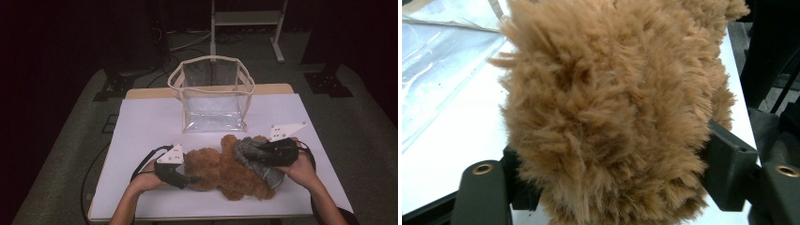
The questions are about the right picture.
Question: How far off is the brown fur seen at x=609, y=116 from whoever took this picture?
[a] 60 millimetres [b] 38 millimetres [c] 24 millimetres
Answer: [a] 60 millimetres

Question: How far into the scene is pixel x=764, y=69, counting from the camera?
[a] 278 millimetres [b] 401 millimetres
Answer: [b] 401 millimetres

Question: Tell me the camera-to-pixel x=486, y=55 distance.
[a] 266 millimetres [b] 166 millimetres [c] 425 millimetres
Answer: [a] 266 millimetres

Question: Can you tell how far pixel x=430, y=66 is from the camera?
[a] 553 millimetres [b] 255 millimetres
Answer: [b] 255 millimetres

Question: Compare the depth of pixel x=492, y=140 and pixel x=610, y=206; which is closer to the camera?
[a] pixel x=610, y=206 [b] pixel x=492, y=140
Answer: [a] pixel x=610, y=206

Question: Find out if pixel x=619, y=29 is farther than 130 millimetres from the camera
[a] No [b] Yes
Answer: [a] No

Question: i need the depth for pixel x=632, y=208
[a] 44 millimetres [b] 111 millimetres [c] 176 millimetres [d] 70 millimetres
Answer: [d] 70 millimetres

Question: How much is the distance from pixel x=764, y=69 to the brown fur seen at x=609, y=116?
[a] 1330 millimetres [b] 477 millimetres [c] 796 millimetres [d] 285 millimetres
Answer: [b] 477 millimetres

